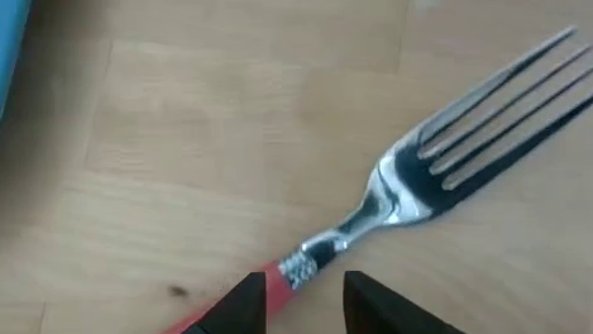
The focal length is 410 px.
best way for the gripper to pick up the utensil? by the handle, away from the tips
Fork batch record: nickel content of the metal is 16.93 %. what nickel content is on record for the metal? The recorded nickel content is 16.93 %.
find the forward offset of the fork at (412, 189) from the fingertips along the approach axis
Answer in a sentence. Measured along the approach axis, the fingertips are short of the fork at (412, 189) by 2.6 cm.
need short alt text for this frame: Red-handled fork on a wooden surface
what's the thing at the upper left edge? part of something blue, mostly out of frame
